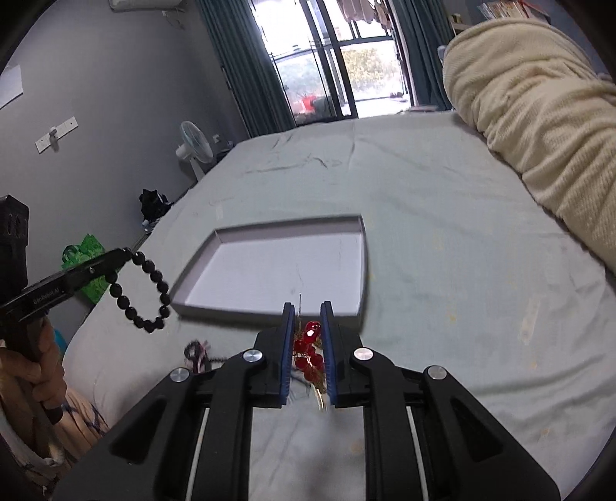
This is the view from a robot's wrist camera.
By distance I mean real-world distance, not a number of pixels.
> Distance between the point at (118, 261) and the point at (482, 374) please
37.3 centimeters.
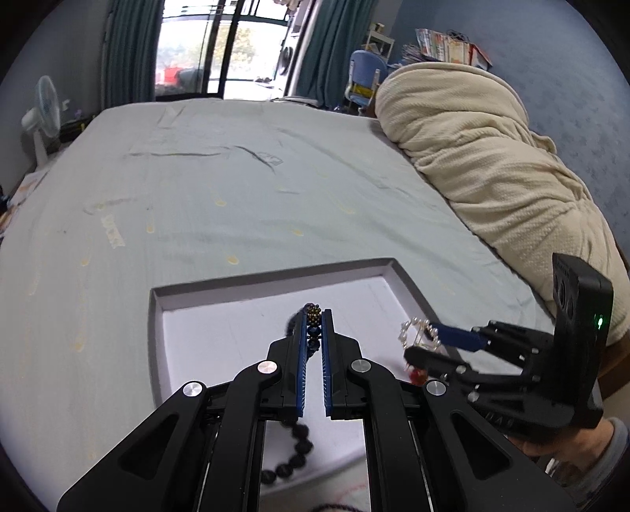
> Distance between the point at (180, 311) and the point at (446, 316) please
34.1 centimeters.
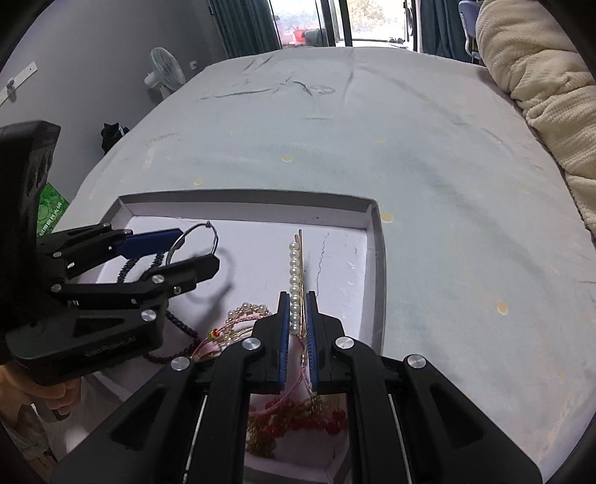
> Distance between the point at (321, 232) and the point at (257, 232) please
5.4 centimeters.
